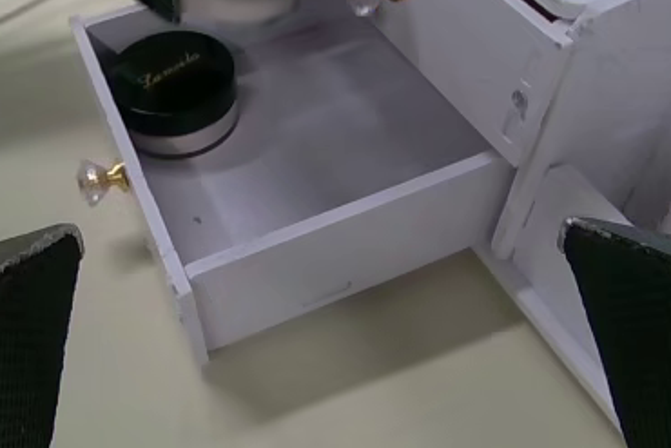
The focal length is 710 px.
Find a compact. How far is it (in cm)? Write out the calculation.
Position in the image: (173, 82)
Opposite edges: (155, 35), (204, 151)
Apparent size = sqrt((204 - 155)^2 + (151 - 35)^2) = 126 px
True size ≈ 5.5 cm
Depth = focal length * true size / apparent size = 710 * 5.5 / 126 = 31.0 cm
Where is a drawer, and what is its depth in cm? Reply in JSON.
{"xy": [486, 49], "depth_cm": 21.5}
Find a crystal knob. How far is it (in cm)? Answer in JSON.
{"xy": [97, 178], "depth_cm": 26.5}
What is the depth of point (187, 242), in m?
0.274
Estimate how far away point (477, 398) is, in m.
0.240
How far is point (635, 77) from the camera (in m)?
0.212
